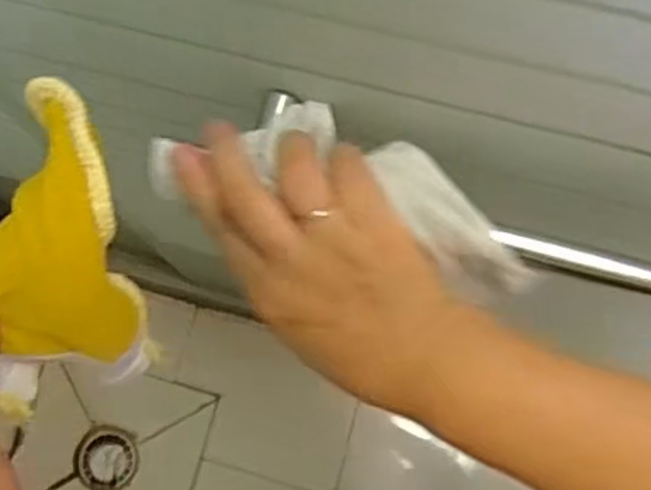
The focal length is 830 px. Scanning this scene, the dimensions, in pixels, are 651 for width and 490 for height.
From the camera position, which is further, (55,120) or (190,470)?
(190,470)

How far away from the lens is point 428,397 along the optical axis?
1.210 feet

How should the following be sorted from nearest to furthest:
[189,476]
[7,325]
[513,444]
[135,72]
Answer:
[7,325] → [513,444] → [135,72] → [189,476]

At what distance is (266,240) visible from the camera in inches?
14.64

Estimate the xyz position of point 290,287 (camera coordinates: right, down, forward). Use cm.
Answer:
(-1.6, 1.9, 37.4)

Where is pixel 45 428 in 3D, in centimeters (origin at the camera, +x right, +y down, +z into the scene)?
(-43.2, 28.3, 127.6)

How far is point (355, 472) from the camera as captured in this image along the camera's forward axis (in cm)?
127.5

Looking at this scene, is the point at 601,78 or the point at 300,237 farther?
the point at 300,237

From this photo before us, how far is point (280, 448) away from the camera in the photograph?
4.238 ft

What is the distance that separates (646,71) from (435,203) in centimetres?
11.3

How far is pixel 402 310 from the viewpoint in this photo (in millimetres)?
370

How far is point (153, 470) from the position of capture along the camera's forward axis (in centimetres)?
130.1

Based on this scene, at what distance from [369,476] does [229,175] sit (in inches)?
38.73

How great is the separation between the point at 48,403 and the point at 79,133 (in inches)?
43.33

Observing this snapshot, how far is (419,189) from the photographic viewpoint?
15.08 inches

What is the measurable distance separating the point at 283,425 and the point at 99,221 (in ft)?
3.490

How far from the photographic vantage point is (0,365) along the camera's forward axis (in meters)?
0.334

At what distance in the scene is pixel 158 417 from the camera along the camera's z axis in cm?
130.8

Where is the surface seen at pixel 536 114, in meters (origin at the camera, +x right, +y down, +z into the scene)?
(0.092, -0.057, 0.363)

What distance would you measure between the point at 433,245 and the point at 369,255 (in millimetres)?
36

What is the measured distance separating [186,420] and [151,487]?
0.377 feet

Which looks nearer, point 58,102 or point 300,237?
point 58,102

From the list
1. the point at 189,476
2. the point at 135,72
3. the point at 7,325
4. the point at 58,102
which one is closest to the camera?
the point at 58,102
